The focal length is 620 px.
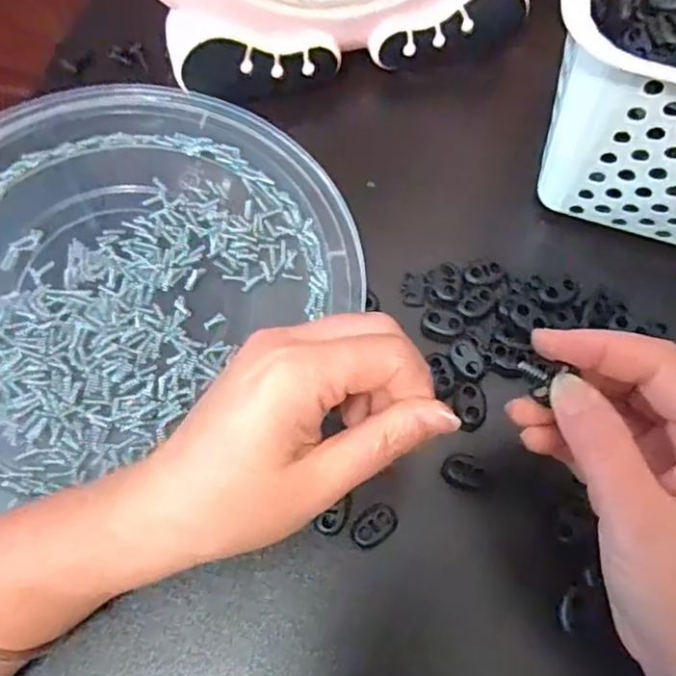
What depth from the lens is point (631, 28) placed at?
332 millimetres

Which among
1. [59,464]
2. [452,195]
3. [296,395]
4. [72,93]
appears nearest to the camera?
[296,395]

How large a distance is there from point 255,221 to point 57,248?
0.338 feet

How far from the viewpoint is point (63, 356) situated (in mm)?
306

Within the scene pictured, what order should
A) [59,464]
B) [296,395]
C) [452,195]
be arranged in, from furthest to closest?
[452,195]
[59,464]
[296,395]

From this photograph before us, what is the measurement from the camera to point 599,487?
196mm

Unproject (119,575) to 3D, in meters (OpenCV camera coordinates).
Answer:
(-0.074, 0.081, 0.207)

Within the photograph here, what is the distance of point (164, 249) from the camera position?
0.330 m

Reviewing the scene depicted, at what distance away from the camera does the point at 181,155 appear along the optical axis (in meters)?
0.356

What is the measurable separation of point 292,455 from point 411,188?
0.895 ft

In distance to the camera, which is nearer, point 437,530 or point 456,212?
point 437,530

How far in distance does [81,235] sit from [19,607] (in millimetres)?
193

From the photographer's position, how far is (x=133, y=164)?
0.354 m

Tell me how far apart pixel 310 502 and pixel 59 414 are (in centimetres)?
14.9

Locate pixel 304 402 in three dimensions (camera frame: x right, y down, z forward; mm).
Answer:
(-10, 21, 197)

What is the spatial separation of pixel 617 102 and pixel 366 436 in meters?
0.171

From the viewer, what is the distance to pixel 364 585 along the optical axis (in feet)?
1.091

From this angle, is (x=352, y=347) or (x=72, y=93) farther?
(x=72, y=93)

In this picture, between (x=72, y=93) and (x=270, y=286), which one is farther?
(x=72, y=93)

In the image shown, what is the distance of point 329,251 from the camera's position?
12.62 inches

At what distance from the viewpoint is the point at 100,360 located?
305mm

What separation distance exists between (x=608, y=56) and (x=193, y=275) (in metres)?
0.210

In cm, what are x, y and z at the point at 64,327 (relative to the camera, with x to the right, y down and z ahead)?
(-13.5, -0.4, 31.2)
